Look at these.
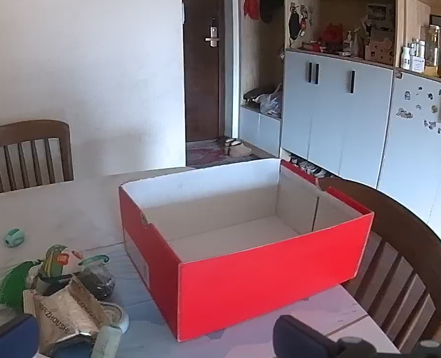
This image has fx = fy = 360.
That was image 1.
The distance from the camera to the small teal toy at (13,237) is 51.0 cm.
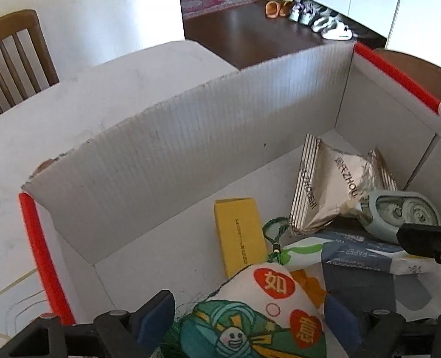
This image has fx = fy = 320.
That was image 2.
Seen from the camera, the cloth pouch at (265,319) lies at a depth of 13.4 cm.
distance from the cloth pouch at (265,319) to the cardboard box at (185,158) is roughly 13.5 cm
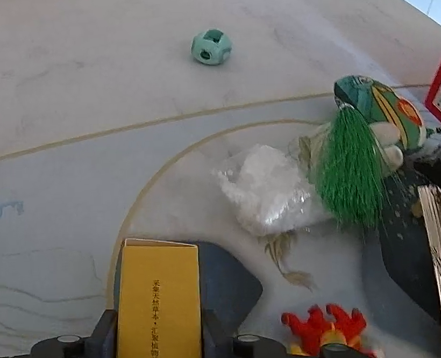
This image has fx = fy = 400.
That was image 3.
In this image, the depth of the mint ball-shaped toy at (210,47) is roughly 30.4 cm.
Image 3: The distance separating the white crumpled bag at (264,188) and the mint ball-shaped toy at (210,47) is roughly 15.4 cm.
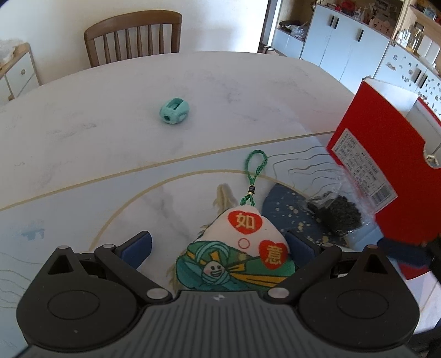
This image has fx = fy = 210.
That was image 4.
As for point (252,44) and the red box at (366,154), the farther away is point (252,44).
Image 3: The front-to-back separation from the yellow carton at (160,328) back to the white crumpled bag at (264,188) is 6.7 cm.
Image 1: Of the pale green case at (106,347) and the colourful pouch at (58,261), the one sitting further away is the colourful pouch.
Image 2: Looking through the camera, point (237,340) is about 12.8 cm away.
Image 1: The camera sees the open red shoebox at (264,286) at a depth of 39.0 cm.
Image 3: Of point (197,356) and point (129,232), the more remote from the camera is point (129,232).
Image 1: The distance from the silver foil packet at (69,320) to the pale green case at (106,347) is 5.3 cm.
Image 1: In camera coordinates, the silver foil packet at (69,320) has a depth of 33.0 cm.
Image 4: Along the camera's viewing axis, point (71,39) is 60.5 cm out.
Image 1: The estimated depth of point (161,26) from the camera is 140.1 cm.
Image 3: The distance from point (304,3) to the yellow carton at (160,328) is 43.5 cm.
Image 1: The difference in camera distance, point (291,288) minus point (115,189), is -30.8 cm.
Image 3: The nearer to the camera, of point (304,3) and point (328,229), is point (328,229).
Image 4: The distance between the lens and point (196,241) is 12.1 cm.
